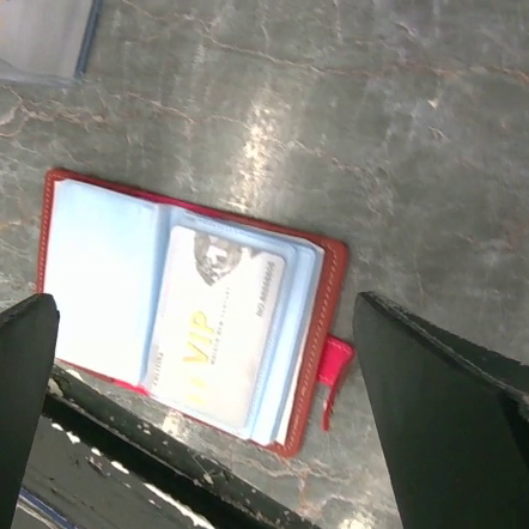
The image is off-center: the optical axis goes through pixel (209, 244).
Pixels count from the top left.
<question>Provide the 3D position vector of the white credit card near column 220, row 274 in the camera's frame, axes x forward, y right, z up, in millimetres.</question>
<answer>(228, 5, -14)</answer>
